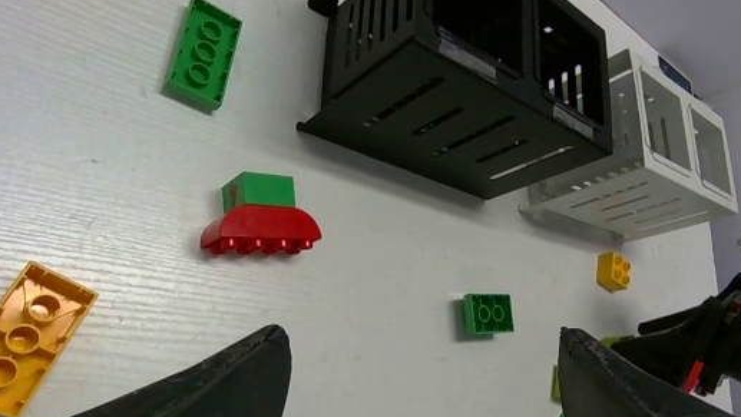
### Would you disagree or agree with calling it a mistake to say the red arched lego located at (250, 228) is right of the gripper from the camera's view?
Agree.

### If the red arched lego located at (250, 228) were pushed directly toward the centre of the photo, which way would it move in the image, right or left?
Right.

